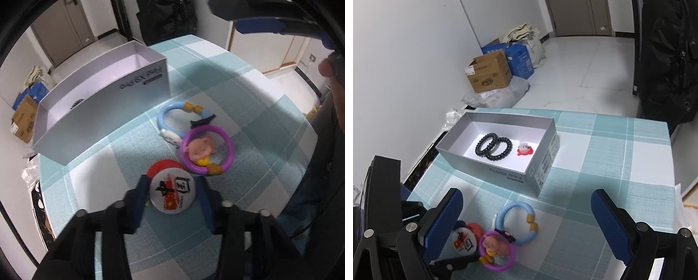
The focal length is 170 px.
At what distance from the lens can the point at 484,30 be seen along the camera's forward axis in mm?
1202

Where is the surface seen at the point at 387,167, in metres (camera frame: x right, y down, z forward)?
(-0.123, 0.024, 0.116)

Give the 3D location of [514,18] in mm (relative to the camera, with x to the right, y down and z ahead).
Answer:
(-118, -1288, 1489)

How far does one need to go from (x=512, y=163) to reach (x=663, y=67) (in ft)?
1.247

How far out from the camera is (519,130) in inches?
11.32

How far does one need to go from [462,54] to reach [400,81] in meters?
0.506

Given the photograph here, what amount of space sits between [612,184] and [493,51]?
1284 mm

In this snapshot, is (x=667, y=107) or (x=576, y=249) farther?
(x=667, y=107)

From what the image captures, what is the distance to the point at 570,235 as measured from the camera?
0.176 metres

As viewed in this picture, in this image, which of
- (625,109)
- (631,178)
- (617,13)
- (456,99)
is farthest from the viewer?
(617,13)

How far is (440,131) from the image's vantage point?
1.072m

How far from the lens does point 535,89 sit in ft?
4.092

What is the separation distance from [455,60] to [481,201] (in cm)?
111.9

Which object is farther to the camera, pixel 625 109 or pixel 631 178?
pixel 625 109

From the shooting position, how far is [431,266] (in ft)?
0.420

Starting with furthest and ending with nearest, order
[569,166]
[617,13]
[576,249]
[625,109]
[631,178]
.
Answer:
1. [617,13]
2. [625,109]
3. [569,166]
4. [631,178]
5. [576,249]

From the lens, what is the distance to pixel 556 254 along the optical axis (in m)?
0.164

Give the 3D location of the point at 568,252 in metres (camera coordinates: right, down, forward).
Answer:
(0.048, 0.128, 0.162)

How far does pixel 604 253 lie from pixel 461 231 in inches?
7.23

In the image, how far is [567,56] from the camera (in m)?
1.538

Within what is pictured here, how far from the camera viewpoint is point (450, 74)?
3.429 ft

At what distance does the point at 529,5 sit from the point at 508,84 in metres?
1.386
